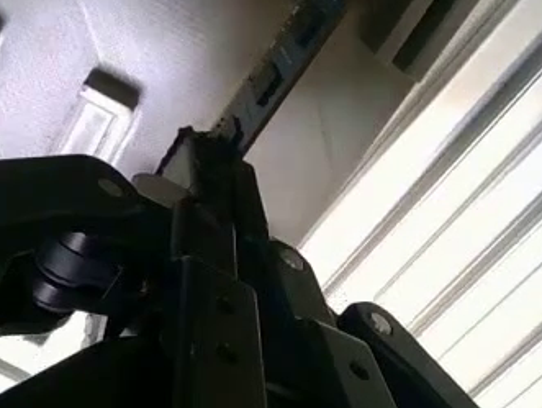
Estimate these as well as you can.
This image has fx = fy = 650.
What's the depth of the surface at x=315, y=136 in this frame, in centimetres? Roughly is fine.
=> About 21 cm from the camera.
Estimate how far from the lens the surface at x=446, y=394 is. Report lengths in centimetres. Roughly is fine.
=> Approximately 10 cm.
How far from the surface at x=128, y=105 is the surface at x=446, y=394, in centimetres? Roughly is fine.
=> It's about 13 cm.
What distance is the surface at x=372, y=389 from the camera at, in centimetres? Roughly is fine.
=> 9 cm.
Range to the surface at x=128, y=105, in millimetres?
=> Roughly 195 mm from the viewpoint.
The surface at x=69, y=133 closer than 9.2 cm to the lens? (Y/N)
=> N
